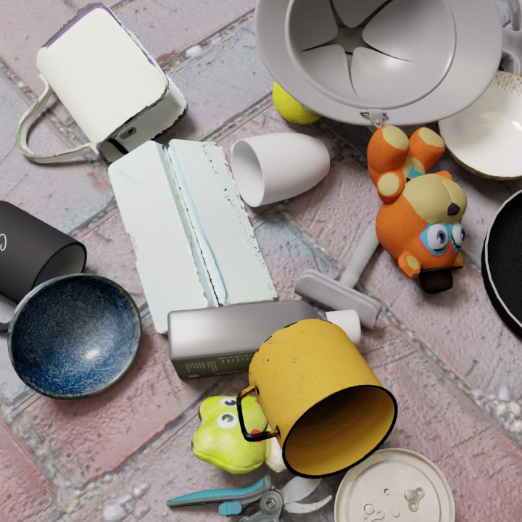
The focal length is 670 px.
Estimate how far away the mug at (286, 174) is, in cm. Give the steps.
Edge pixels: (230, 164), (330, 164)
True span ≈ 10.9 cm
Span in the image = 330 - 230 = 100 px
Depth = focal length · true span / span in the image = 670 · 10.9 / 100 = 73.0 cm
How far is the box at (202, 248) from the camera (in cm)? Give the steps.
Edge pixels: (154, 141), (206, 308)
True span ≈ 18.0 cm
Span in the image = √((206 - 154)² + (308 - 141)²) = 175 px
Depth = focal length · true span / span in the image = 670 · 18.0 / 175 = 68.9 cm
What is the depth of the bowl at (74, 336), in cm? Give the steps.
Edge pixels: (7, 333), (141, 333)
True span ≈ 12.4 cm
Span in the image = 141 - 7 = 134 px
Depth = focal length · true span / span in the image = 670 · 12.4 / 134 = 62.0 cm
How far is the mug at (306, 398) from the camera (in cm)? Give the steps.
Edge pixels: (266, 340), (360, 463)
True span ≈ 12.9 cm
Span in the image = √((360 - 266)² + (463 - 340)²) = 155 px
Depth = focal length · true span / span in the image = 670 · 12.9 / 155 = 55.8 cm
